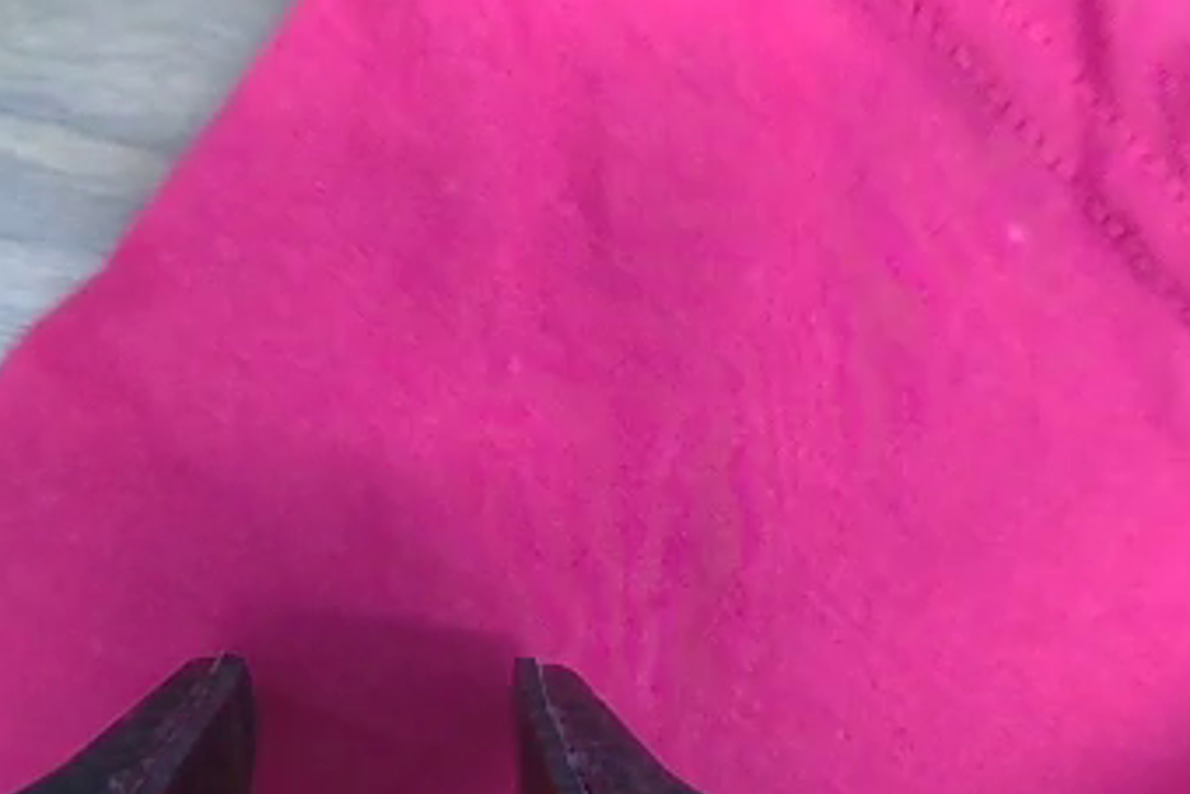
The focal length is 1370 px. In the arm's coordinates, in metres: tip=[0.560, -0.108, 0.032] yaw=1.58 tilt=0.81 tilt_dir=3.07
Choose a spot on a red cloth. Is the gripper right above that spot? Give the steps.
Red cloth: pixel (792, 271)
Spot straight below the gripper: (377, 676)
Offset right in the image ≈ 0.045 m
Offset up in the image ≈ 0.045 m
Image right, in the arm's axes = (cos(yaw), sin(yaw)) = (cos(1.58), sin(1.58)) = (-0.009, 1.000)
Image up, in the arm's axes = (-sin(yaw), cos(yaw)) = (-1.000, -0.009)
Move = offset right × image right + offset up × image up = 0.045 × (-0.009, 1.000) + 0.045 × (-1.000, -0.009) = (-0.045, 0.045) m
Goal = tip + move = (0.560, -0.108) + (-0.045, 0.045) = (0.515, -0.063) m
Length of the move = √((-0.045)² + 0.045²) = 0.064 m
Lined up (within 0.02 m)? 0.064 ≥ 0.02, so no
